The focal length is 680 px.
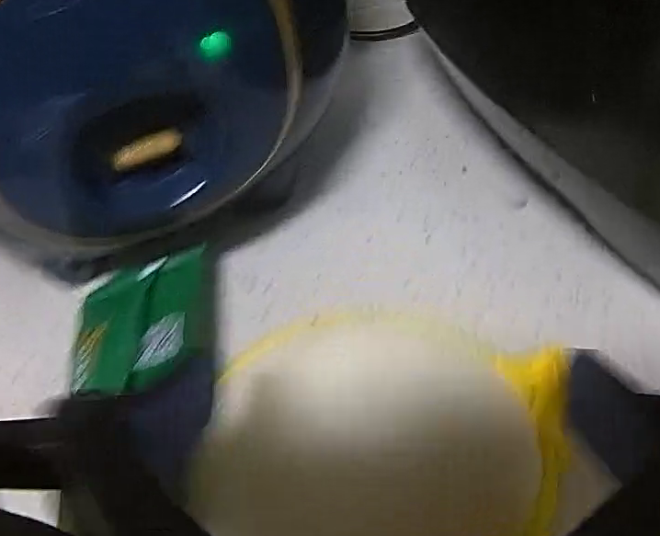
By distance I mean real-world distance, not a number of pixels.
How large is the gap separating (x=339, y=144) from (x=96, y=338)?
5.95 inches

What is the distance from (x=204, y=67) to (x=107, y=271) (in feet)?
0.372

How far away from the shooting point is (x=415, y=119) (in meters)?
0.330

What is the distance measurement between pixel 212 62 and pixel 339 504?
134 mm

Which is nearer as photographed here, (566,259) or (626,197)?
(626,197)

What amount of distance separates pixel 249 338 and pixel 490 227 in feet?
0.337

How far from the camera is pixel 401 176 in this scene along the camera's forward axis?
0.300m

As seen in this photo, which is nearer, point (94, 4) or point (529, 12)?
point (94, 4)

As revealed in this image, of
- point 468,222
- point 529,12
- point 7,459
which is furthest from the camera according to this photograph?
point 468,222

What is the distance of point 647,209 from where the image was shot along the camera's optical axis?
0.641ft

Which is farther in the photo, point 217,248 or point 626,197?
point 217,248

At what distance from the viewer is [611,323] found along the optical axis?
8.76 inches

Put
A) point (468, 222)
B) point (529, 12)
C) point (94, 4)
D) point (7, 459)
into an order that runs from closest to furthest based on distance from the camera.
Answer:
point (7, 459)
point (94, 4)
point (529, 12)
point (468, 222)

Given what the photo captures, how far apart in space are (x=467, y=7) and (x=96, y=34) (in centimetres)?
15.2

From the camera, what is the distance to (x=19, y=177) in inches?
7.94

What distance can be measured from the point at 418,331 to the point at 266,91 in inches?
3.75

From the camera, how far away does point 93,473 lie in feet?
0.236

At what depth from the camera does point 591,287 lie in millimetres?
236

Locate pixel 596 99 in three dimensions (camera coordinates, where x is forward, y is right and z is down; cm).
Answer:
(19.9, 8.2, -5.1)

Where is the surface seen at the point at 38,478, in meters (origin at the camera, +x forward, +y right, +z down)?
(0.081, -0.038, 0.028)

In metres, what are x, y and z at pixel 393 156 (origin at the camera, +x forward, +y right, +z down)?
(0.310, 0.029, -0.050)

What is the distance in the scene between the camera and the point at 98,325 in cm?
24.1

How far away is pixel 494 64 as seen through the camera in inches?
9.92
